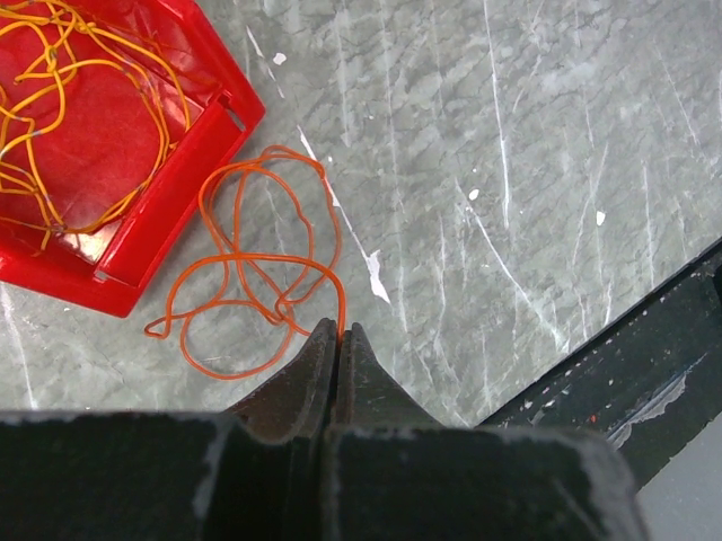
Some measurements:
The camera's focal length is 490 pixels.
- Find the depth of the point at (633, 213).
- Its depth is about 0.359 m.
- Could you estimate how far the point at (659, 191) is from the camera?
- Maybe 0.367 m.
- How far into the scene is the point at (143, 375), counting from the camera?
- Somewhere near 0.249 m.
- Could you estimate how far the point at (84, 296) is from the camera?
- I'd estimate 0.193 m.
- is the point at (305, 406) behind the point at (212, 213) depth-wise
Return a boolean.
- False
